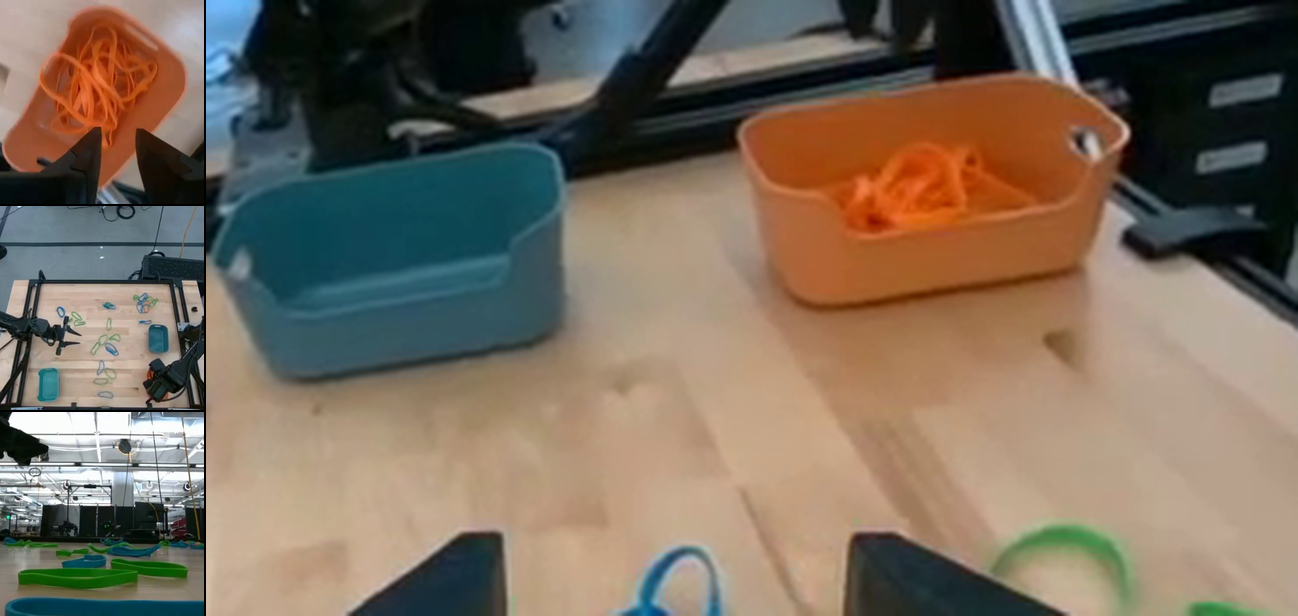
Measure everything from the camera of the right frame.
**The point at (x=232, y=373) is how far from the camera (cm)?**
Around 49 centimeters.

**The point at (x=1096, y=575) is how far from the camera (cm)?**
Around 36 centimeters.

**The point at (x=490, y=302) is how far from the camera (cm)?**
Around 48 centimeters.

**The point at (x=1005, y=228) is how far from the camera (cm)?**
Around 50 centimeters.

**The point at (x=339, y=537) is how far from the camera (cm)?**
Around 39 centimeters.

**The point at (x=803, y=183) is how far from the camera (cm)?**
Around 57 centimeters.

